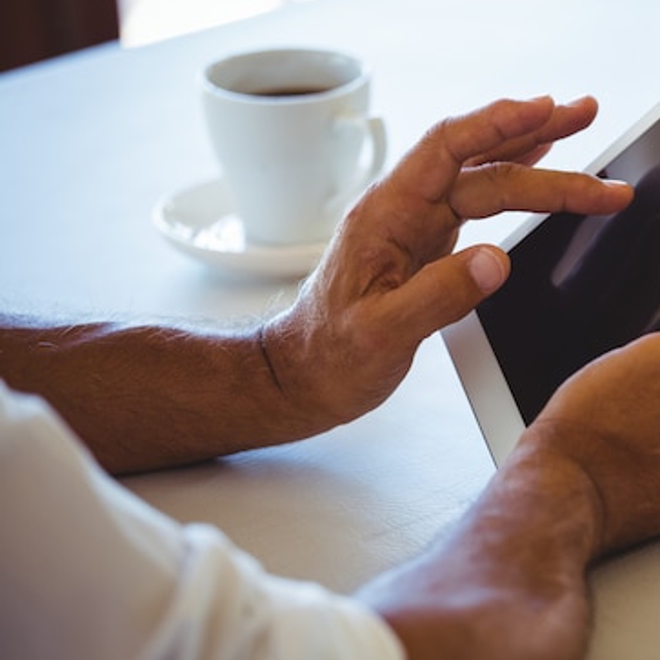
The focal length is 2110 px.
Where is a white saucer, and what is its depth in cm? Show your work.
Position in the image: (226, 235)
Opposite edges: (157, 204), (308, 271)
Size in the image = √((308 - 157)² + (271 - 204)²) = 165 px
Physical size ≈ 8.1 cm
Depth = focal length × physical size / size in the image = 2110 × 8.1 / 165 = 103.6 cm
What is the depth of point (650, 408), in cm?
80.0
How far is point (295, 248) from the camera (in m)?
1.01
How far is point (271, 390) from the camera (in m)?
0.88
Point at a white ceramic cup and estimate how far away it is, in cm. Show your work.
Position in the image: (293, 139)
Opposite edges: (277, 50), (310, 242)
Size in the image = √((310 - 277)² + (242 - 50)²) = 195 px
Physical size ≈ 9.4 cm
Depth = focal length × physical size / size in the image = 2110 × 9.4 / 195 = 101.7 cm
